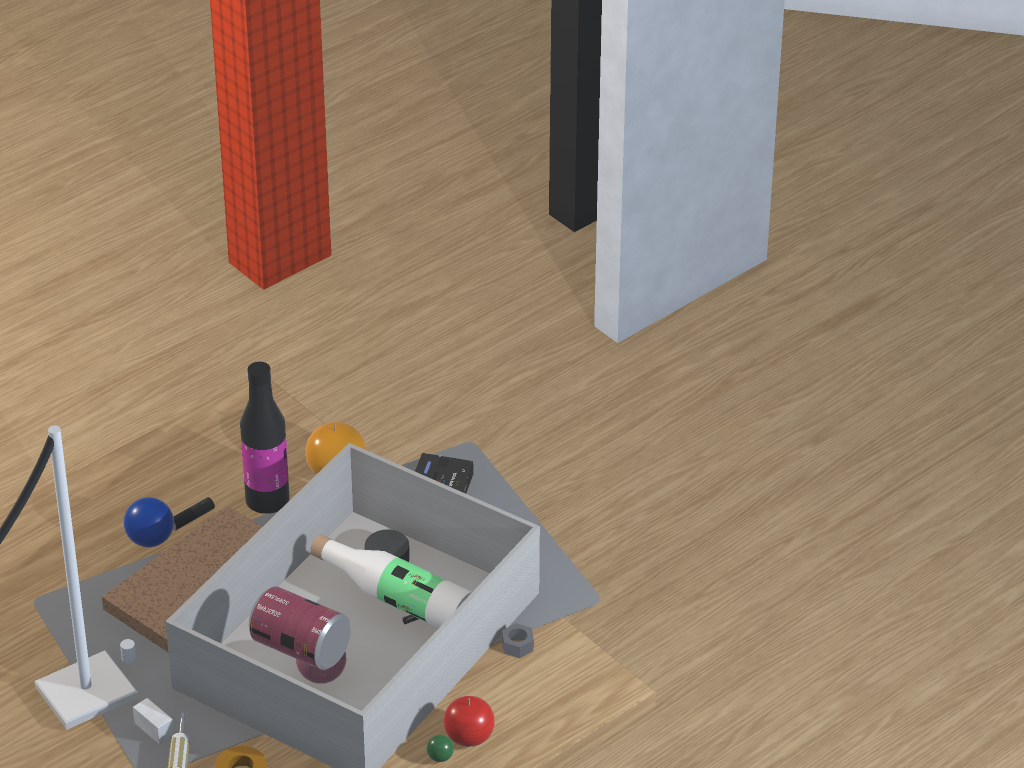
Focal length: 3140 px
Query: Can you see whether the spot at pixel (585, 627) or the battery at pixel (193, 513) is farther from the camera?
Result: The spot at pixel (585, 627) is more distant.
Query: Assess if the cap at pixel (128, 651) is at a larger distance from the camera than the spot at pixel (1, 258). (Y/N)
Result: N
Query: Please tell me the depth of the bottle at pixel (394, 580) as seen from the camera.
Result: 4.0 meters from the camera.
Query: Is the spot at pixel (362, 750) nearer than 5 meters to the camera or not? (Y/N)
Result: Y
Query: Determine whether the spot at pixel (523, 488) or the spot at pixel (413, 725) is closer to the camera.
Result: Closer: the spot at pixel (413, 725)
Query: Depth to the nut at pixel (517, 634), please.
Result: Depth: 4.1 meters.
